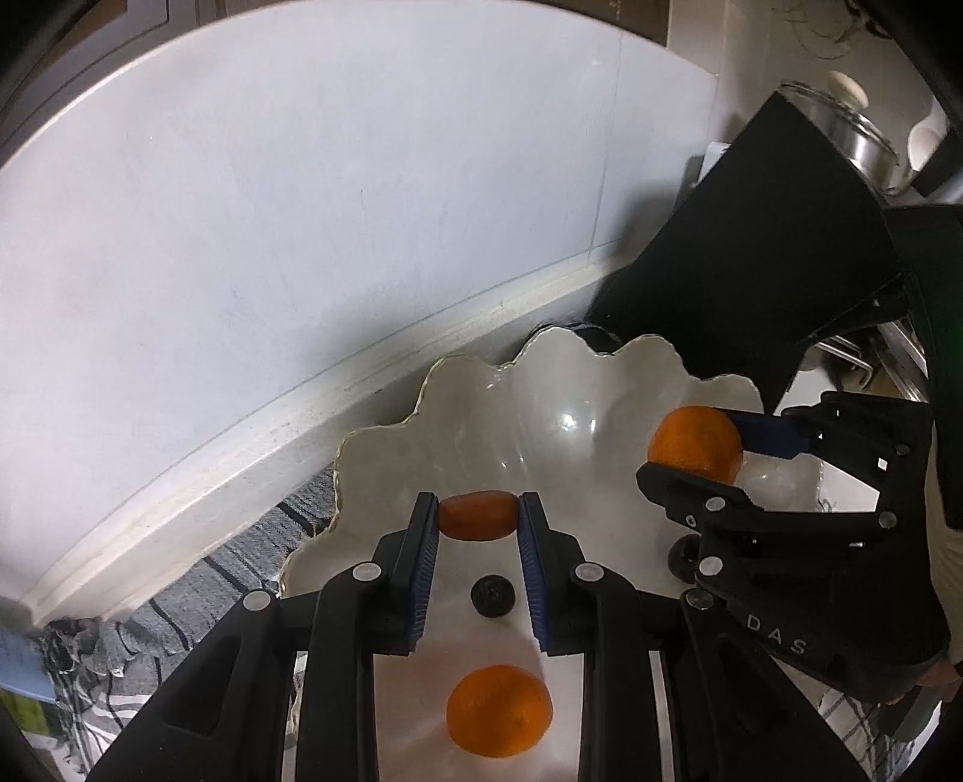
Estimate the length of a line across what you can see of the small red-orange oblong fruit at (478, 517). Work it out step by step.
Actual span ≈ 1.6 cm
Edges: (478, 492), (478, 541)
Span in the image = 541 − 492 = 49 px
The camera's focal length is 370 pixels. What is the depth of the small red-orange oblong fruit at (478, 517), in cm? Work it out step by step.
Distance from the camera = focal length × actual span / span in the image = 370 × 1.6 / 49 = 12.1 cm
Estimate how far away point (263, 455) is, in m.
0.18
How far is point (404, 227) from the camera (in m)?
0.16
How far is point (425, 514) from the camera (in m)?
0.10
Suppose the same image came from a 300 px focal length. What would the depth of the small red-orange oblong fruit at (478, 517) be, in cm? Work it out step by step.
Distance from the camera = focal length × actual span / span in the image = 300 × 1.6 / 49 = 9.8 cm
